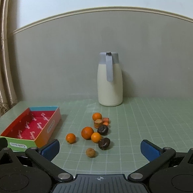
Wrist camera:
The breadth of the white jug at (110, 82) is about 0.125 m.
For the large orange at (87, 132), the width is 0.035 m.
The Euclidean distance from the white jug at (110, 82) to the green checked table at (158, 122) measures 0.280 m.
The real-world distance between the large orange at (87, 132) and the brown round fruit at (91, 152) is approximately 0.080 m.
